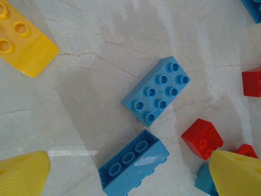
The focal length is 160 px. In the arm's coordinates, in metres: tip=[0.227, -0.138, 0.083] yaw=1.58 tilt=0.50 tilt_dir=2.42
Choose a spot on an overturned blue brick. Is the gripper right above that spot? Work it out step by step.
Overturned blue brick: at (134, 167)
Where the gripper would land: (105, 129)
Error right in the image ≈ 0.017 m
Error up in the image ≈ -0.027 m
Image right, in the arm's axes = (cos(yaw), sin(yaw)) = (cos(1.58), sin(1.58)) = (-0.009, 1.000)
Image up, in the arm's axes = (-sin(yaw), cos(yaw)) = (-1.000, -0.009)
Move = error right × image right + error up × image up = 0.017 × (-0.009, 1.000) + (-0.027) × (-1.000, -0.009) = (0.027, 0.017) m
Target = tip + move = (0.227, -0.138) + (0.027, 0.017) = (0.254, -0.121) m
Distance to move = √(0.027² + 0.017²) = 0.032 m
Lined up (within 0.02 m)? 0.032 ≥ 0.02, so no
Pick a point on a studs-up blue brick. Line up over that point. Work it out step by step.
Studs-up blue brick: at (157, 90)
Where the gripper would land: (105, 129)
Error right in the image ≈ 0.044 m
Error up in the image ≈ 0.037 m
Image right, in the arm's axes = (cos(yaw), sin(yaw)) = (cos(1.58), sin(1.58)) = (-0.009, 1.000)
Image up, in the arm's axes = (-sin(yaw), cos(yaw)) = (-1.000, -0.009)
Move = error right × image right + error up × image up = 0.044 × (-0.009, 1.000) + 0.037 × (-1.000, -0.009) = (-0.037, 0.044) m
Target = tip + move = (0.227, -0.138) + (-0.037, 0.044) = (0.190, -0.094) m
Distance to move = √((-0.037)² + 0.044²) = 0.057 m
Lined up before the move (within 0.02 m)? 0.057 ≥ 0.02, so no
